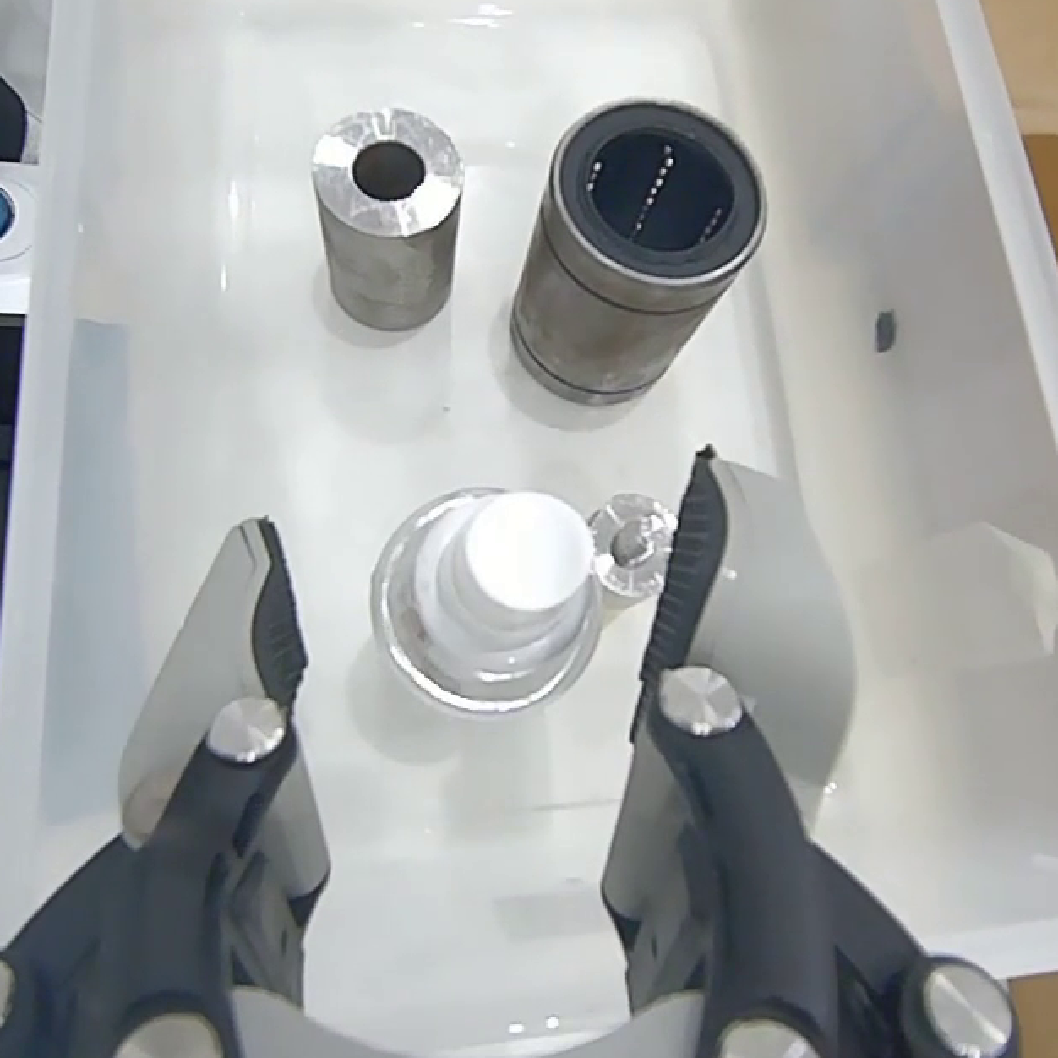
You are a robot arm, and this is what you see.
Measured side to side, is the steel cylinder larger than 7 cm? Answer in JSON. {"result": false}
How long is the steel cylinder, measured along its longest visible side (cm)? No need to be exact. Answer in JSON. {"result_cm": 6}
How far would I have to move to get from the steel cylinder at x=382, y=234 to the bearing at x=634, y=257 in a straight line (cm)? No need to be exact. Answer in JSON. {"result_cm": 6}
